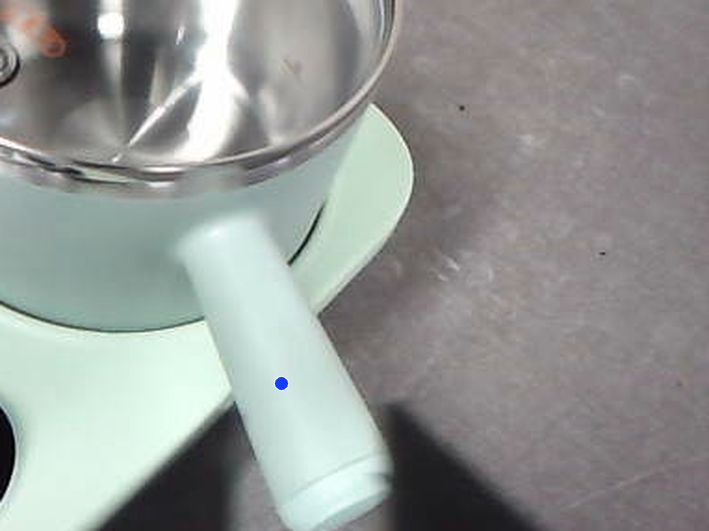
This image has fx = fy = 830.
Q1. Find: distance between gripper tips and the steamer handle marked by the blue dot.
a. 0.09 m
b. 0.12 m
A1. a. 0.09 m

